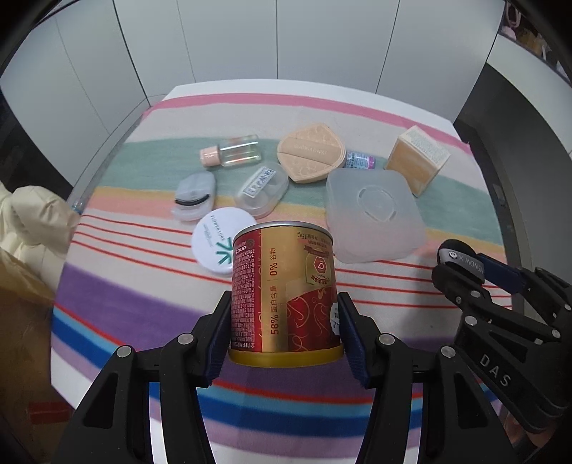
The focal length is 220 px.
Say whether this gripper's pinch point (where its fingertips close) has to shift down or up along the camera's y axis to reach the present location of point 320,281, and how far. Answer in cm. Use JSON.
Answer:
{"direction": "up", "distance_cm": 1.8}

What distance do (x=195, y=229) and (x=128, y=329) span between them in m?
0.111

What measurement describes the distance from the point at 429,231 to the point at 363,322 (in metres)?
0.158

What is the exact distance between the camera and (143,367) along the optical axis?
0.060 metres

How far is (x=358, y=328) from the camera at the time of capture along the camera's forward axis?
3.17 inches

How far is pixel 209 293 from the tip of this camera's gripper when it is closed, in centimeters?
6.7

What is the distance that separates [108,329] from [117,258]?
71mm

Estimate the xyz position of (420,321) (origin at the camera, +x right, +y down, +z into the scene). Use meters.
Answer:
(0.116, 0.069, 0.152)

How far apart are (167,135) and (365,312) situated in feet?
1.016

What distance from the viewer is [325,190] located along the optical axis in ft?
0.663

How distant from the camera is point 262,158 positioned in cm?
21.8

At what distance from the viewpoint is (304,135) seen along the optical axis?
197mm

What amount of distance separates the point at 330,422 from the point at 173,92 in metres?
0.515

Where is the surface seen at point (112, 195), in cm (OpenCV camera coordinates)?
(-20.8, -5.5, 20.2)

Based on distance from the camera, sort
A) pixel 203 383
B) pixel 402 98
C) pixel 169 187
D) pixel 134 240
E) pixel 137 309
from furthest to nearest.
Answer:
pixel 402 98, pixel 169 187, pixel 134 240, pixel 137 309, pixel 203 383

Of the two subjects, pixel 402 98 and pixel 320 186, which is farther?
pixel 402 98

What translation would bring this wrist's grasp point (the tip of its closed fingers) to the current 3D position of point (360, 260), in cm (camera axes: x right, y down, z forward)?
(6.1, -1.9, 3.6)

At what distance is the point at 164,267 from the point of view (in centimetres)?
17.0

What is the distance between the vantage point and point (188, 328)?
15.0cm

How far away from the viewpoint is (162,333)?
147mm

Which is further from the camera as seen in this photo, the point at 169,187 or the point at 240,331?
the point at 169,187

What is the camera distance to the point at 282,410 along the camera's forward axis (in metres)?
0.127

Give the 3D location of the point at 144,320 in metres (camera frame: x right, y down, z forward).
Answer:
(-0.119, 0.068, 0.150)

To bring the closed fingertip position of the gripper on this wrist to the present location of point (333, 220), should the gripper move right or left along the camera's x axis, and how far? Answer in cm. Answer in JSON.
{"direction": "right", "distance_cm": 3.7}

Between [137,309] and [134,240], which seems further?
[134,240]

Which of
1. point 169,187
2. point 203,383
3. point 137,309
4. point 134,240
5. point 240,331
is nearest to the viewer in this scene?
point 203,383

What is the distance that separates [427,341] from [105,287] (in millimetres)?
300
